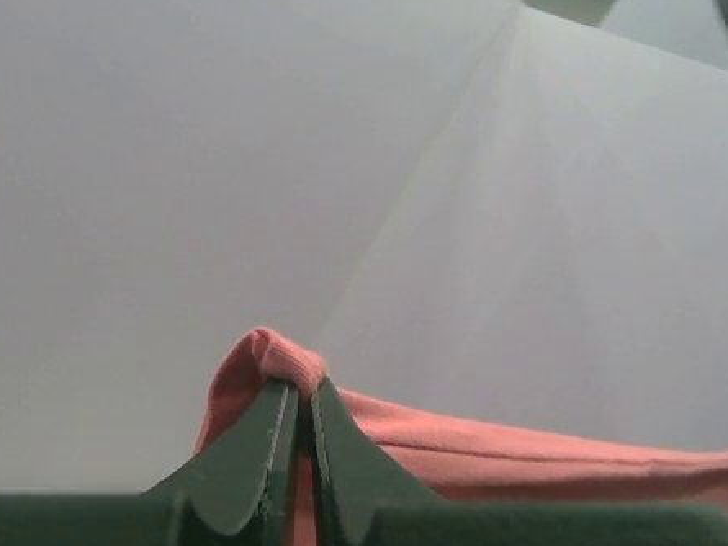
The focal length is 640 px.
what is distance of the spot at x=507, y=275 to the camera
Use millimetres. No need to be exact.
Looks like 929 mm.
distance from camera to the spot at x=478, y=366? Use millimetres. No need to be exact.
It's roughly 912 mm from the lens.
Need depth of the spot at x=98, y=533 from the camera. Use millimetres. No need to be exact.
That's 32 mm.
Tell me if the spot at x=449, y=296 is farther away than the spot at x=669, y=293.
yep
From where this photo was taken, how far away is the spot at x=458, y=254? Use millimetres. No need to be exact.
That's 964 mm.
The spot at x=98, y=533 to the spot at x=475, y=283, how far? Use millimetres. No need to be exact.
Somewhere around 932 mm.
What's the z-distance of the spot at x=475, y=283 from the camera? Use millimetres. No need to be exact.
Maybe 948 mm.
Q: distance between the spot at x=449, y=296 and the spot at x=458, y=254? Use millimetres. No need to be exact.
~65 mm
